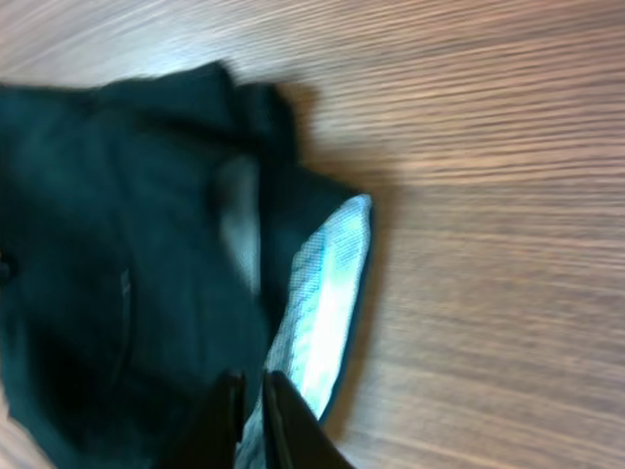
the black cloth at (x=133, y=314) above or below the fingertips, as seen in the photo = Above.
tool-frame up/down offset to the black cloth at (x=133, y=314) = 89 mm down.
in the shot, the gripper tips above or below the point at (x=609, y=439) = Above.
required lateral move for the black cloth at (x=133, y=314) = Left.
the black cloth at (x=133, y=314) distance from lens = 271 mm.
